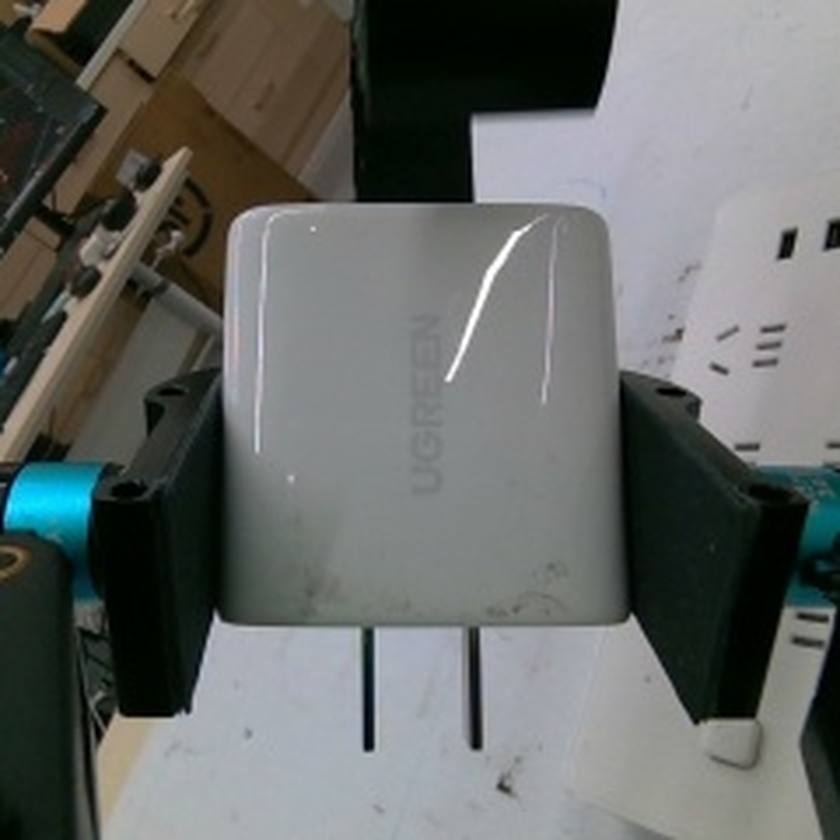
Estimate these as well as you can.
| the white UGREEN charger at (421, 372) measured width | 43 mm. |
